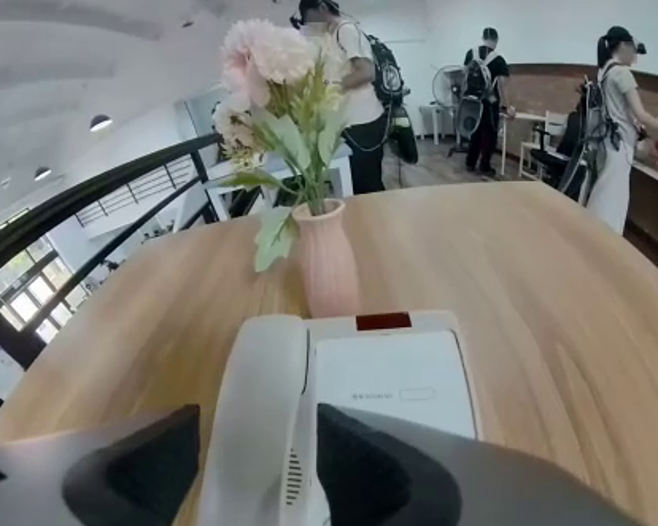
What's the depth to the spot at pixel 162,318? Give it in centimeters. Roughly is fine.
31
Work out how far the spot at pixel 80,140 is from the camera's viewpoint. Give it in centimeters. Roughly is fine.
377
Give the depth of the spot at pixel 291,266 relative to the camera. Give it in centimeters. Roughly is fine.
38
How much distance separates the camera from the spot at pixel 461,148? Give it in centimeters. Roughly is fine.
371
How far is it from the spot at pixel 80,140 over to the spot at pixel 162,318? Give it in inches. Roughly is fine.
301
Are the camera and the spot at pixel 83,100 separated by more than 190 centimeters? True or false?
true
